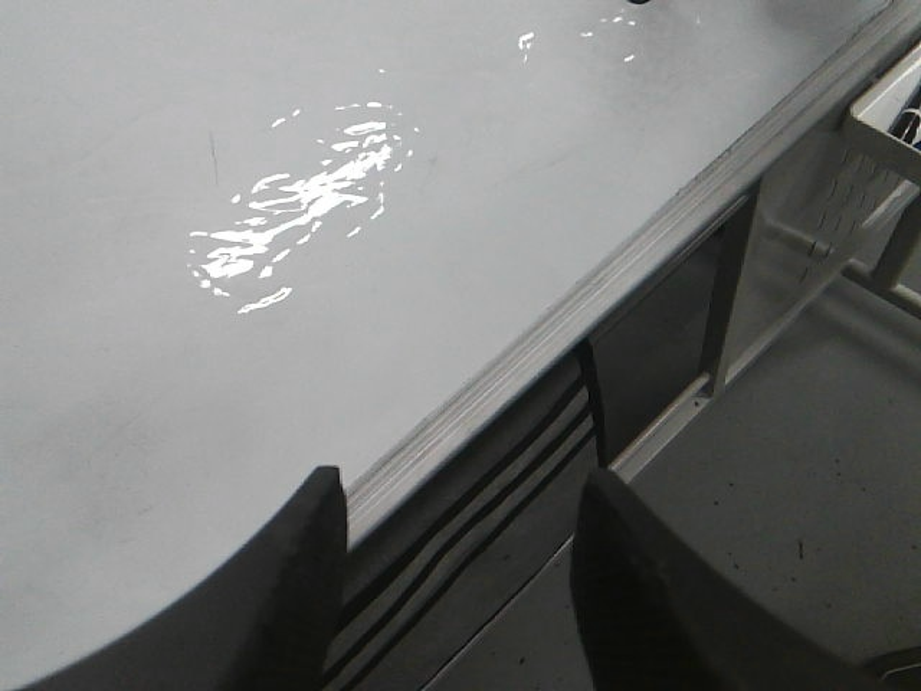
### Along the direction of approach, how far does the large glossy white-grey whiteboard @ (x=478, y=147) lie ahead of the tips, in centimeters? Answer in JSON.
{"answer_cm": 19.0}

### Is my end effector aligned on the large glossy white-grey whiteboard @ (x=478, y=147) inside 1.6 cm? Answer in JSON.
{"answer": false}

